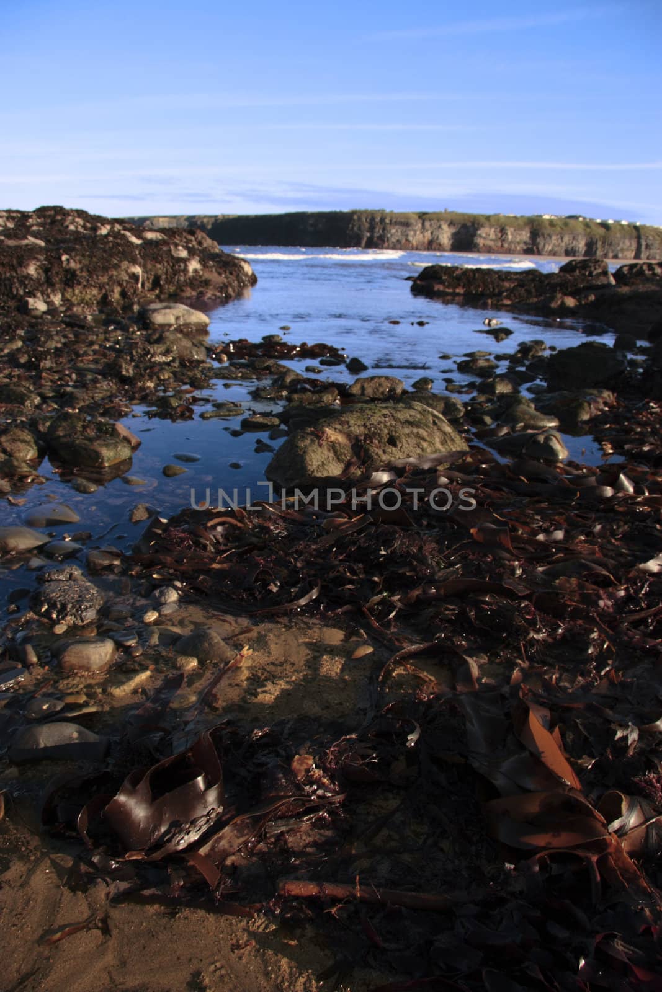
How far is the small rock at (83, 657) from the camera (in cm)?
279.8
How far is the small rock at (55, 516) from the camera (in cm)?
431.2
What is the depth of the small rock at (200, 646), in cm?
290.8
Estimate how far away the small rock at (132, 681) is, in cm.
269.5
